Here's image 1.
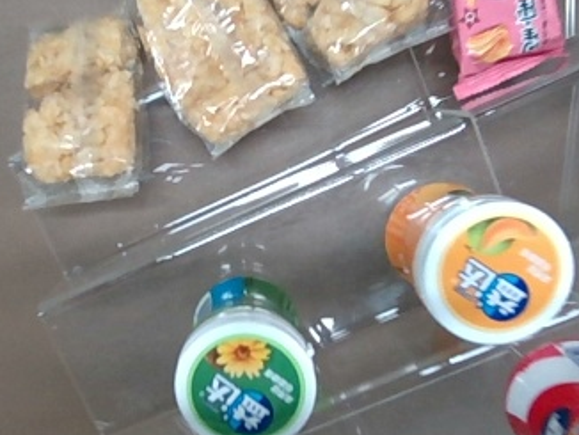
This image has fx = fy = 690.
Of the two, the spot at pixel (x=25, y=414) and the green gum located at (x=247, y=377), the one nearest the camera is the green gum located at (x=247, y=377).
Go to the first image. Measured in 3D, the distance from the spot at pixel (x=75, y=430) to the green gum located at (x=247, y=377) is 23 centimetres.
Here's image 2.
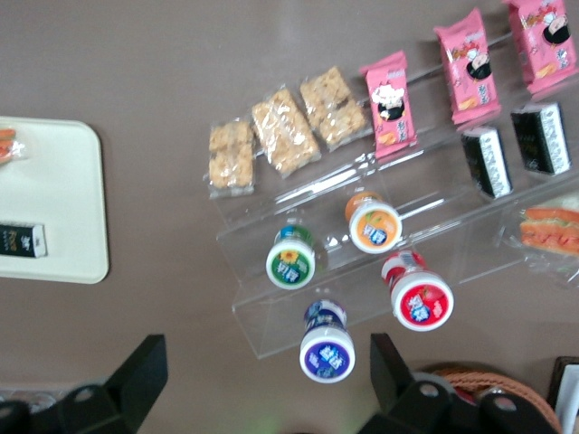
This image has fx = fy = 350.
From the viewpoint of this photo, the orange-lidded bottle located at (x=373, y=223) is 37 centimetres away.
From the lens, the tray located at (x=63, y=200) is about 56 centimetres away.
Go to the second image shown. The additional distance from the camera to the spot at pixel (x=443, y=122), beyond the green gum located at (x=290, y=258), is 12 centimetres.
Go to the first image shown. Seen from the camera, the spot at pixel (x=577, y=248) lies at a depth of 44 centimetres.
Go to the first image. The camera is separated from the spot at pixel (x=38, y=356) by 43 centimetres.
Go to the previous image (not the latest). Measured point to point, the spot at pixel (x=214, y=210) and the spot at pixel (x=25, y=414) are 19 centimetres apart.
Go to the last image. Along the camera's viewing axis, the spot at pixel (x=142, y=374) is 12 centimetres out.
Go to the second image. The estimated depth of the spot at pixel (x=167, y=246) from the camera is 57 centimetres.
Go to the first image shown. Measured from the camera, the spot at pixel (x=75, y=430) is 44 centimetres away.
